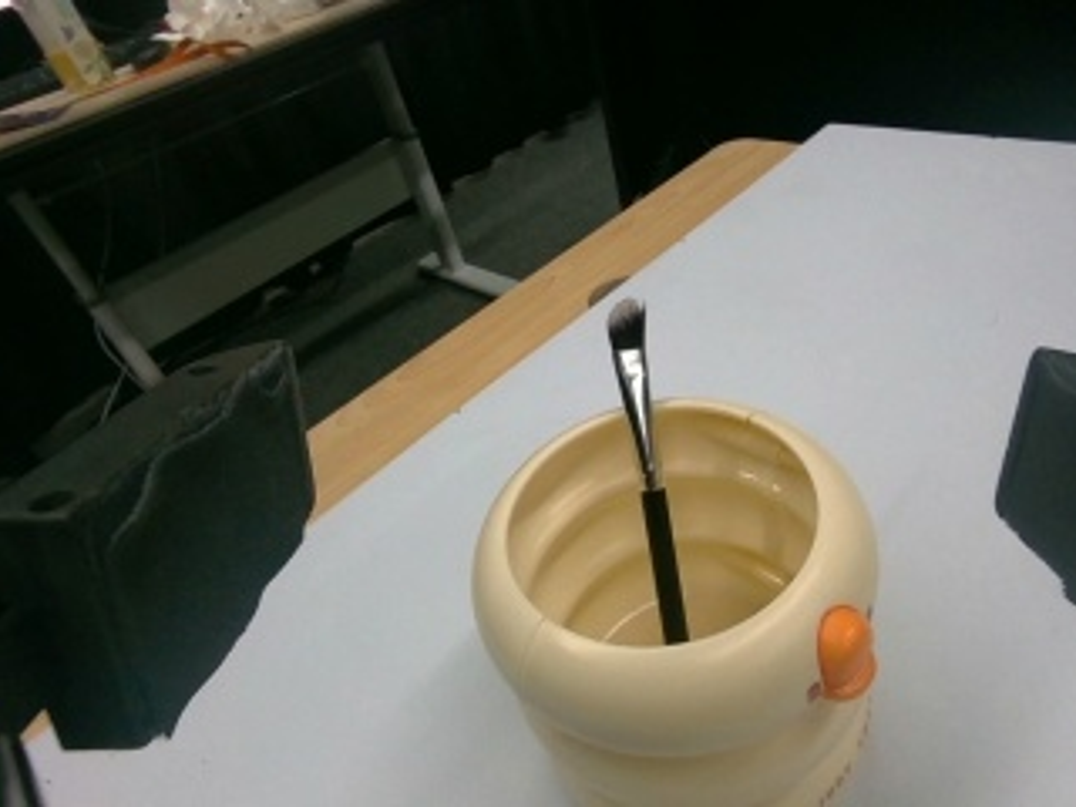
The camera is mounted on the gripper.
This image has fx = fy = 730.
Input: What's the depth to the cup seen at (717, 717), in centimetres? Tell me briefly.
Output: Close to 15.2 centimeters.
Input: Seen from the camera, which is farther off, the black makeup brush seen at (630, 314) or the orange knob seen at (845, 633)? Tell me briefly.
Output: The black makeup brush.
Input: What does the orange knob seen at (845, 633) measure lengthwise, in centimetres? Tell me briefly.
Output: Somewhere around 2.0 centimeters.
